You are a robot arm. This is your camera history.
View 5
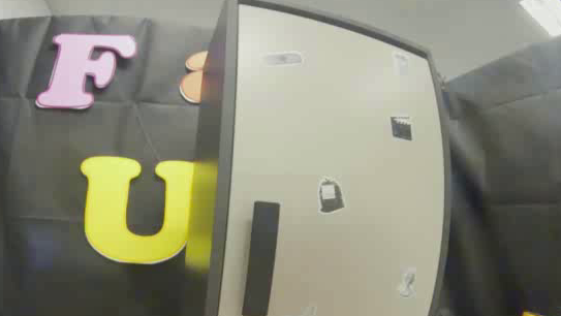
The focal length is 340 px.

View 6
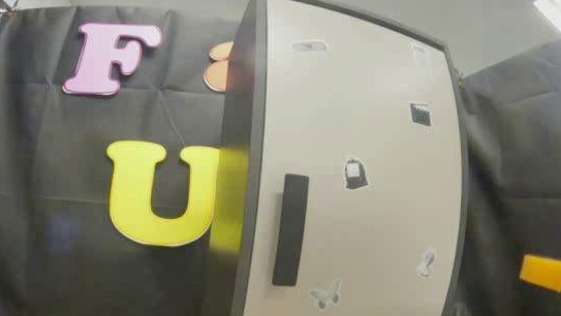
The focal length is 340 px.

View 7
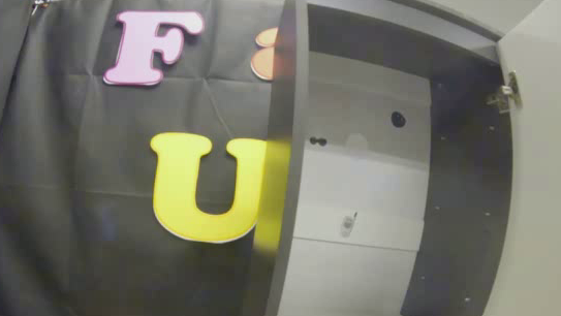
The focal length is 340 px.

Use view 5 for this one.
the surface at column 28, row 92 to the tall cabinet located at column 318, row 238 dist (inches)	41.6
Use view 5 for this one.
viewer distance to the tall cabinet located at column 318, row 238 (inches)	17.1
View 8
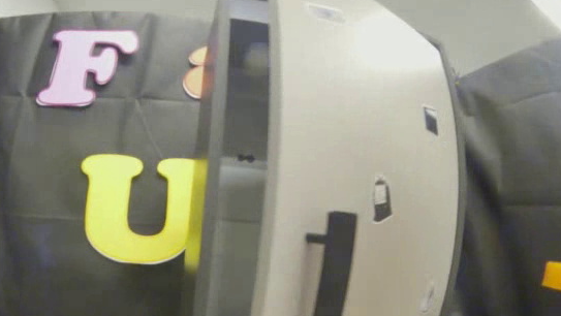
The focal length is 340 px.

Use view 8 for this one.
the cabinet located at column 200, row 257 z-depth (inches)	13.8
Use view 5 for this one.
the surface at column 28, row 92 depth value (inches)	34.1
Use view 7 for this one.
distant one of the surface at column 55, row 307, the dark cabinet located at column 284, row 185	surface at column 55, row 307
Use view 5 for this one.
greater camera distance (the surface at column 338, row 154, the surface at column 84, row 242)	surface at column 84, row 242
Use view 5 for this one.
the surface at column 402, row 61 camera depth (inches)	23.0
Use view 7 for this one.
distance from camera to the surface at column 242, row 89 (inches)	41.2
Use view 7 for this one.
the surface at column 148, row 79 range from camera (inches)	39.4
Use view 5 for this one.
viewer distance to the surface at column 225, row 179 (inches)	16.3
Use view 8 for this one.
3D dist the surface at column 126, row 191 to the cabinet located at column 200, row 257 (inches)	23.9
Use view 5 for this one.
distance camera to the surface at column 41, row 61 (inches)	36.3
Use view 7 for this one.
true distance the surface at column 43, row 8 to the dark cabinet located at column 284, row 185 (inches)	51.3
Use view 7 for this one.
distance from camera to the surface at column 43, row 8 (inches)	37.9
